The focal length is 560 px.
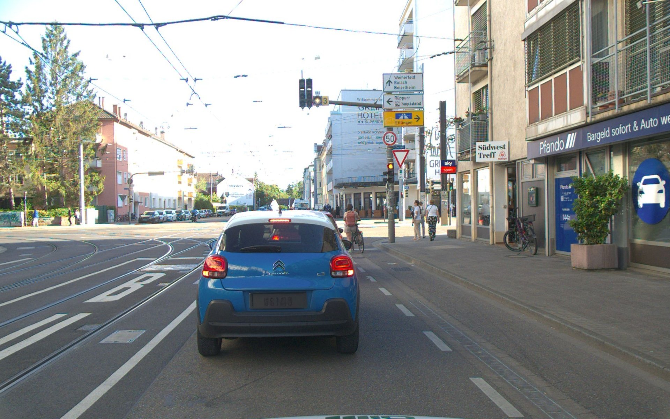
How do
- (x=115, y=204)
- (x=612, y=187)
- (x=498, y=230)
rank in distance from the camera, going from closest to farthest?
(x=612, y=187)
(x=498, y=230)
(x=115, y=204)

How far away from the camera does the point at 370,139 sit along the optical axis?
7434 centimetres

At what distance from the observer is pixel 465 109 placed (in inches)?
873

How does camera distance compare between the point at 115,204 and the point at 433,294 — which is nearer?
the point at 433,294

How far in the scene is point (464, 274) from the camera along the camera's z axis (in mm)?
11793

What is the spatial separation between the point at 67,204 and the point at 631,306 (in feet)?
223

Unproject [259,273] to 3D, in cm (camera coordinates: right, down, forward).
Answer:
(-81, 63, 558)

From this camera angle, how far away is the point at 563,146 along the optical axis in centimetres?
1311

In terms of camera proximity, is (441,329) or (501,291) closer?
(441,329)

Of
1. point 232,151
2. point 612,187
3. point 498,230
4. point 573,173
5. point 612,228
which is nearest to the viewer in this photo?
point 612,187

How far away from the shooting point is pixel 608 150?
479 inches

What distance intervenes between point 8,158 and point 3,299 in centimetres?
5354

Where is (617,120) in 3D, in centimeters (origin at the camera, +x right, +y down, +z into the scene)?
(536, -157, 1089)

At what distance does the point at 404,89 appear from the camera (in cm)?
2326

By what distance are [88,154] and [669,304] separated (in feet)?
203

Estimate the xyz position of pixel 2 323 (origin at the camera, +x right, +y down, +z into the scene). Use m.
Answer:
(-4.66, 1.54, 7.76)

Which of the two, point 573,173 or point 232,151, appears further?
point 232,151

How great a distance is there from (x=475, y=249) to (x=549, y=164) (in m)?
3.85

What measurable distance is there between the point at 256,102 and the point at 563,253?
13707 millimetres

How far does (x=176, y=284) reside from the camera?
37.9 feet

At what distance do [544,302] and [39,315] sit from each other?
7427 millimetres

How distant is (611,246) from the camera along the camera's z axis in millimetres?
11362

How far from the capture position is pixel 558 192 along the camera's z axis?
1463 cm
